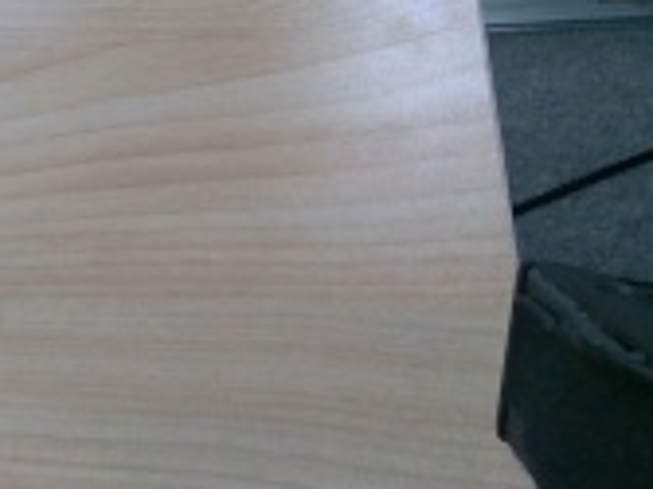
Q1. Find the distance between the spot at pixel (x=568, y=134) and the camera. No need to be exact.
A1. 1.26 metres

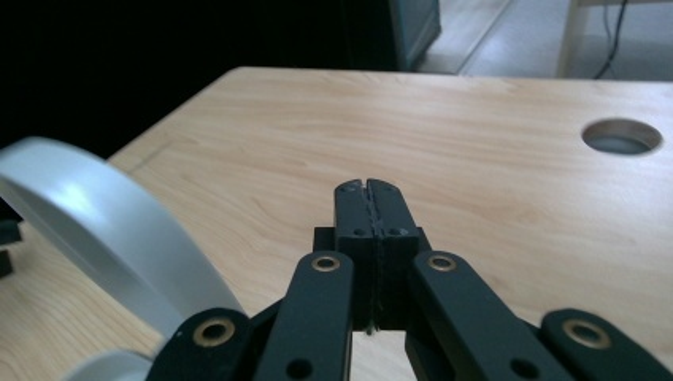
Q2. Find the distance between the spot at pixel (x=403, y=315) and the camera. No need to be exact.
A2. 0.08 metres

